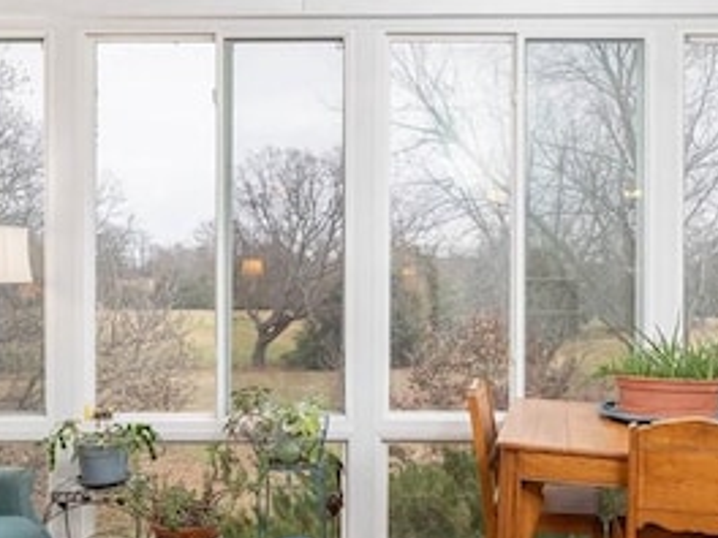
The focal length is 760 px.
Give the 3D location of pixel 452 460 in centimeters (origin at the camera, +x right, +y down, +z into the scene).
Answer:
(44, 90, 354)

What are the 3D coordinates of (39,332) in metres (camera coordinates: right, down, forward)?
(-1.48, 0.30, 3.60)

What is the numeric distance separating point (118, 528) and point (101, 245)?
1315 mm

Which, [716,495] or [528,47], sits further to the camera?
[528,47]

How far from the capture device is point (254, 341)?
11.9 ft

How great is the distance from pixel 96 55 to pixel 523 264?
88.1 inches

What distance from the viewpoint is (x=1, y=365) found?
11.9ft

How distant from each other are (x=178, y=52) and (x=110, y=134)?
50cm

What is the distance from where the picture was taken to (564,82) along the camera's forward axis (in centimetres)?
354

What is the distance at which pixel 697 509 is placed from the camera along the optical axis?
87.5 inches

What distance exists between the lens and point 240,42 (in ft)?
11.9

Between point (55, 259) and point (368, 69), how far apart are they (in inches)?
66.3

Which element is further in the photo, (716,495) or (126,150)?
(126,150)

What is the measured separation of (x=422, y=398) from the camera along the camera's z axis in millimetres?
3581

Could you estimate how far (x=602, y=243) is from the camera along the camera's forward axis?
3513 millimetres

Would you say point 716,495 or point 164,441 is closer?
point 716,495

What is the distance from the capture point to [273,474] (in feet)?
11.6

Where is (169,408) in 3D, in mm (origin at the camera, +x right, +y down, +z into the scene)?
(-884, 661, 3630)

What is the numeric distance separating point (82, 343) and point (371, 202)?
149cm

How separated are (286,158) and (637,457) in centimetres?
209

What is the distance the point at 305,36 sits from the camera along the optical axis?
358cm
